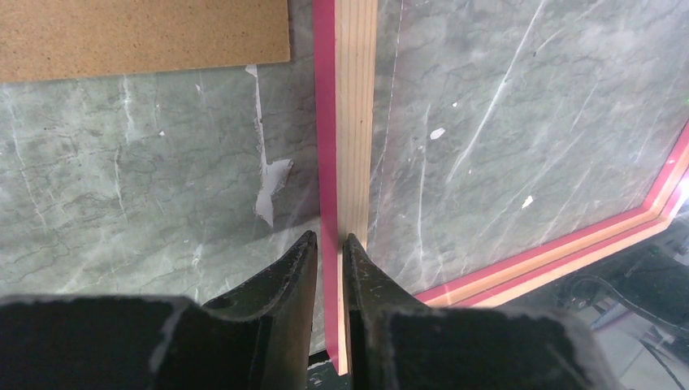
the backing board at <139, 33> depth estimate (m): 0.10
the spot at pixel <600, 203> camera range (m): 0.28
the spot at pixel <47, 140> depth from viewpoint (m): 0.10
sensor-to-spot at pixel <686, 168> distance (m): 0.30
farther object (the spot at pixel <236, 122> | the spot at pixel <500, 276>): spot at pixel <500, 276>
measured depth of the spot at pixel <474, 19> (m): 0.15
